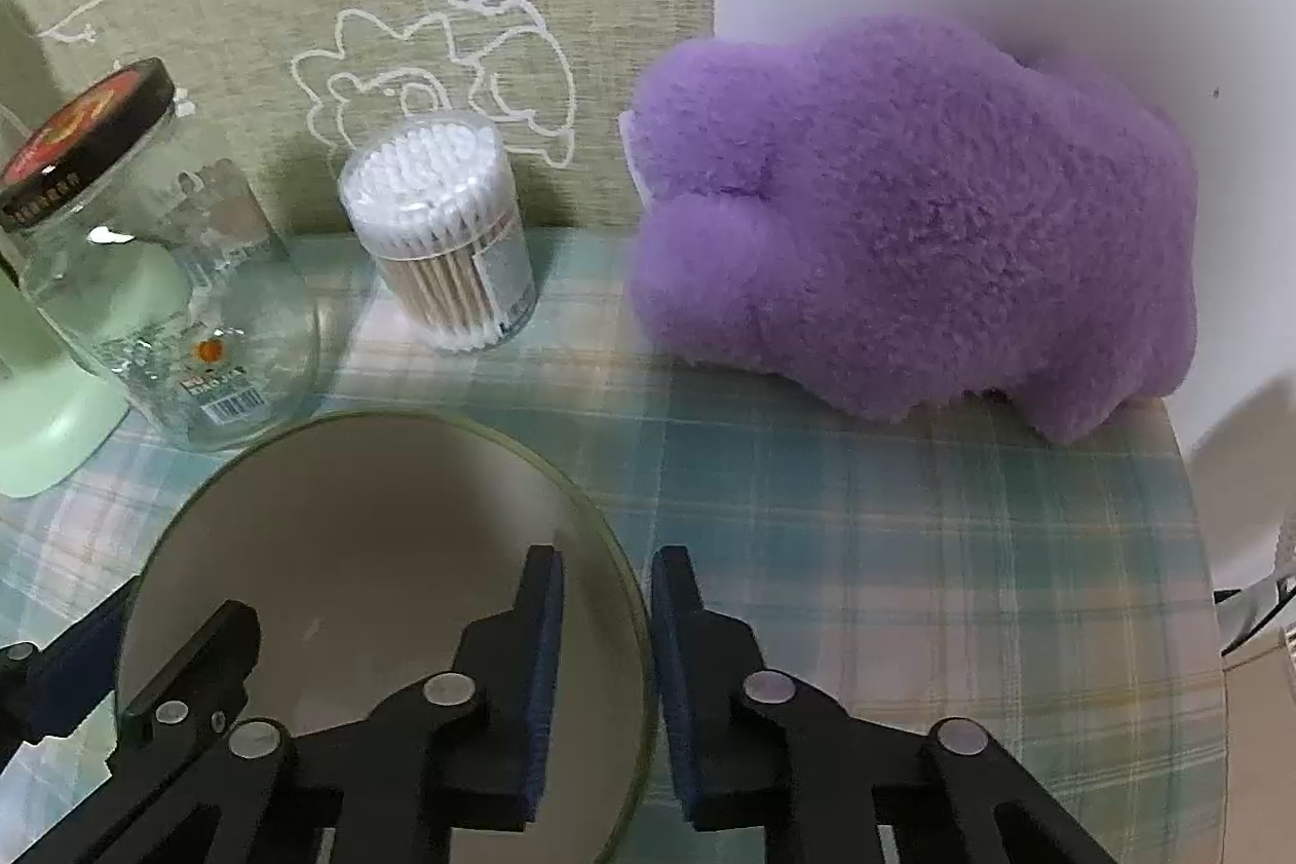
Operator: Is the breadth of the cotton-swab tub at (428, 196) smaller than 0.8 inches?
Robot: no
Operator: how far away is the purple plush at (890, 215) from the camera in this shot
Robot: 6.2 inches
